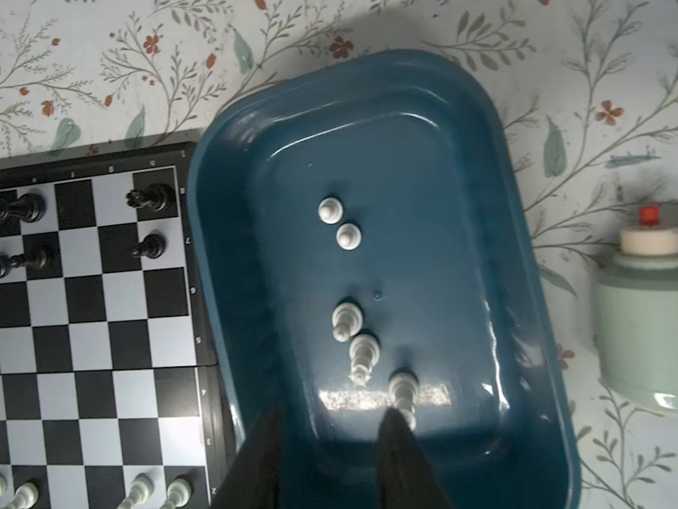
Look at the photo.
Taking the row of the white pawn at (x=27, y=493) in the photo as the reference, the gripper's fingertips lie above it.
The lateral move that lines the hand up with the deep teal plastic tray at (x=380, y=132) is 1.4 inches right.
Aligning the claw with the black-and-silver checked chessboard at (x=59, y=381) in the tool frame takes 7.6 inches left and 6.0 inches down.
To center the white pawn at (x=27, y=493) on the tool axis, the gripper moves 8.6 inches left and 8.7 inches down.
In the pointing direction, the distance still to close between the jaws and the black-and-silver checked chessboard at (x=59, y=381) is 5.7 inches.
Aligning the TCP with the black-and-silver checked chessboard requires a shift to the left.
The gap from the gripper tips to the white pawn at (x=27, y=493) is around 13.0 inches.
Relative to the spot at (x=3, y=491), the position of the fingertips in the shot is higher.
